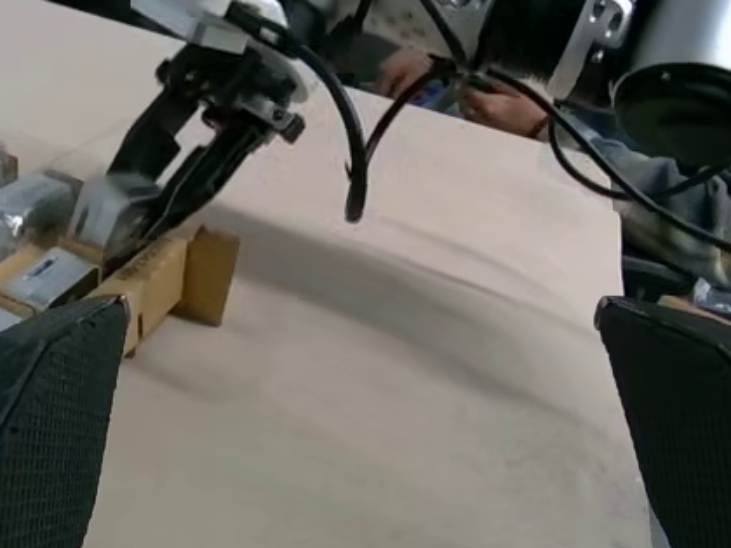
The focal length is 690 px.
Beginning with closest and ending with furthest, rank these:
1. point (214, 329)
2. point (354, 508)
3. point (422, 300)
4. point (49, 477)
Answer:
point (49, 477), point (354, 508), point (214, 329), point (422, 300)

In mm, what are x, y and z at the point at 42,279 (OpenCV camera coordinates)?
(-141, 2, 287)

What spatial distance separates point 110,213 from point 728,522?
0.279m

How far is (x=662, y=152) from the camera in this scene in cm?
34.1

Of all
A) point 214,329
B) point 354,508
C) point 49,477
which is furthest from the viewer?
point 214,329

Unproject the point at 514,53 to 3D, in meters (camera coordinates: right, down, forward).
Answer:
(0.070, -0.106, 0.335)

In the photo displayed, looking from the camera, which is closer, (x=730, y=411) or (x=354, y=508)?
(x=730, y=411)

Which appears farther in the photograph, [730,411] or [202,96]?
[202,96]

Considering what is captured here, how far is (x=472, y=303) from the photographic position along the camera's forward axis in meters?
0.425

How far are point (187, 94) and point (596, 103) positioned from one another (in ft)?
0.639

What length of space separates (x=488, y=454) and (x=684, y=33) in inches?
7.93

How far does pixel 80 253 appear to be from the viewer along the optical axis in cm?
30.8

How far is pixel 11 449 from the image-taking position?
62 millimetres

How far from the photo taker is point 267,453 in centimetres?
28.6

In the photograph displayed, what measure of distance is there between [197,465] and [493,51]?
23.6cm

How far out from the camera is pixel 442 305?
1.361 ft

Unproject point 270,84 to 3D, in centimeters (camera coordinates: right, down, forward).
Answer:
(-4.3, -8.6, 30.7)

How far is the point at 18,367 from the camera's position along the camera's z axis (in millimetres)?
68

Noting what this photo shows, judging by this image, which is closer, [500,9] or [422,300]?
[500,9]

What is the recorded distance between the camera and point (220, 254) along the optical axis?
33.0 centimetres

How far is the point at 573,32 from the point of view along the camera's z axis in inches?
12.65

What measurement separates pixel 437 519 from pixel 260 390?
3.81 inches

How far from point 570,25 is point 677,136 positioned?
0.232 feet
